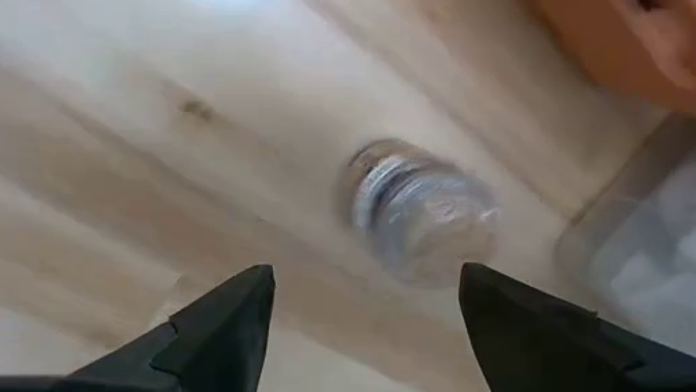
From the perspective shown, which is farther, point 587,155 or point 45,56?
point 587,155

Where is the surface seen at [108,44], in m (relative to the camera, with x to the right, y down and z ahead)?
(-0.082, -0.052, 0.148)

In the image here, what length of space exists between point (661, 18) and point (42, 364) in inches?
9.72

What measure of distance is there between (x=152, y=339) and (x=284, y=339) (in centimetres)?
14.1

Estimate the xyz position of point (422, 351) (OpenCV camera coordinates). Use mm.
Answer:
(37, 78, 221)

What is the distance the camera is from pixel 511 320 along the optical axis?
3.27 inches

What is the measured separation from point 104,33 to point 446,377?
21.8 centimetres

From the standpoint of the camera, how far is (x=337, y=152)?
0.18 m

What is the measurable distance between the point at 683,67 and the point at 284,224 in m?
0.14

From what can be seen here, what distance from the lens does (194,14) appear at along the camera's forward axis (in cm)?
15.2

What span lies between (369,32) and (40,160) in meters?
0.13

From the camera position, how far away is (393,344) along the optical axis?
216 mm

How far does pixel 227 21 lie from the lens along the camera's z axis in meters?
0.15

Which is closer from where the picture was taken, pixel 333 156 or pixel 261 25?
pixel 261 25

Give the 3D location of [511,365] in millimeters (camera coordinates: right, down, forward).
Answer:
(31, 32, 84)

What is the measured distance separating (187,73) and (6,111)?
0.06 meters

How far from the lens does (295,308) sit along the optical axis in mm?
196

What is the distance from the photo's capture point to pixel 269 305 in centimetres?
10.3

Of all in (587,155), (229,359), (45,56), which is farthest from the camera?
(587,155)

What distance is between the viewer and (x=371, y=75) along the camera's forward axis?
0.17 metres

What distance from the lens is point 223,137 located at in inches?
6.56

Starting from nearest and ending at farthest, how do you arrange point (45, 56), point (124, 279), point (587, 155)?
1. point (45, 56)
2. point (124, 279)
3. point (587, 155)

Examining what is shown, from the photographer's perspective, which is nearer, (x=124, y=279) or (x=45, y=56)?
(x=45, y=56)
